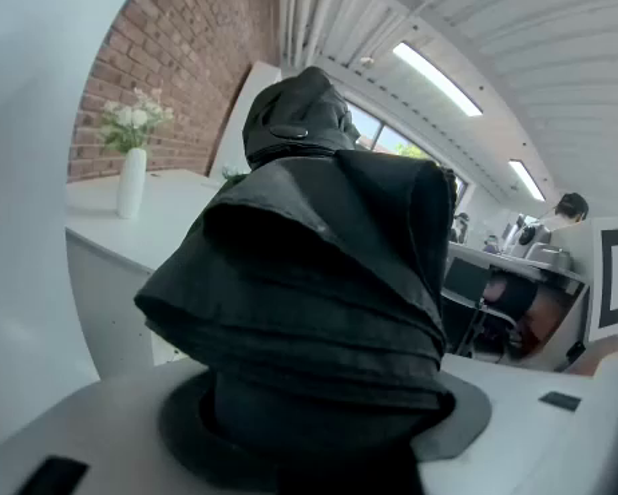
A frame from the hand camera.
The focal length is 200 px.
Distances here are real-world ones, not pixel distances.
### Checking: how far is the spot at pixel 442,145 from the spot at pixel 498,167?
Straight line: 1286 mm.

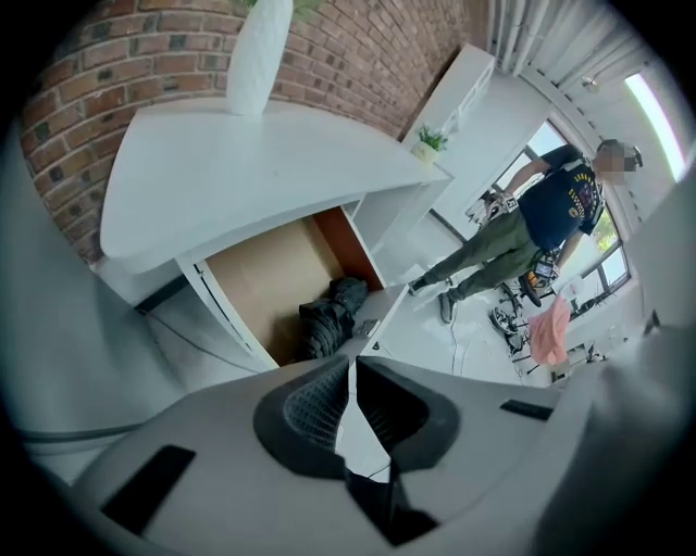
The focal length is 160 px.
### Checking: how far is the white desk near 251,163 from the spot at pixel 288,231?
Straight line: 269 mm.

